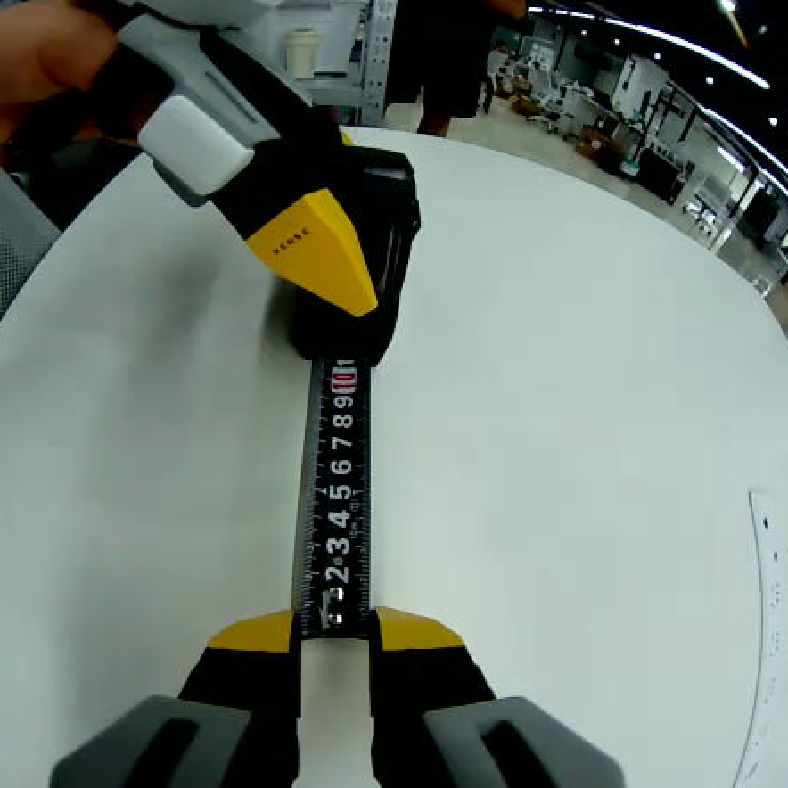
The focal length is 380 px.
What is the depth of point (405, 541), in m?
0.142
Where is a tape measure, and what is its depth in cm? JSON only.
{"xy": [330, 582], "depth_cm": 11.9}
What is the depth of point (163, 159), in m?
0.078
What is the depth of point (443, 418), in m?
0.168
